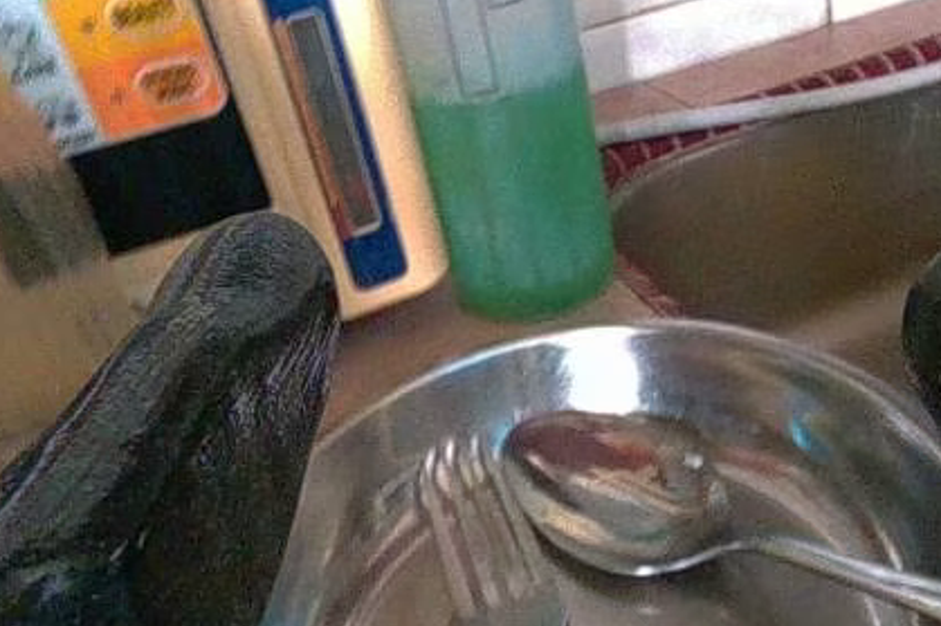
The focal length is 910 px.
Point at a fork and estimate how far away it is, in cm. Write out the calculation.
Pixel: (497, 568)
Edge pixels: (460, 624), (556, 592)
Size in the image = sqrt((556 - 460)**2 + (624 - 592)**2) = 101 px
Actual size ~ 2.3 cm
Depth = focal length * actual size / size in the image = 910 * 2.3 / 101 = 20.7 cm
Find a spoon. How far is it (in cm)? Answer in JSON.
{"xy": [620, 490], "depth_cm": 23.1}
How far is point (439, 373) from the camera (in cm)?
24.5
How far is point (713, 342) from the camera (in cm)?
24.3
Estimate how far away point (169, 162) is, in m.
0.25
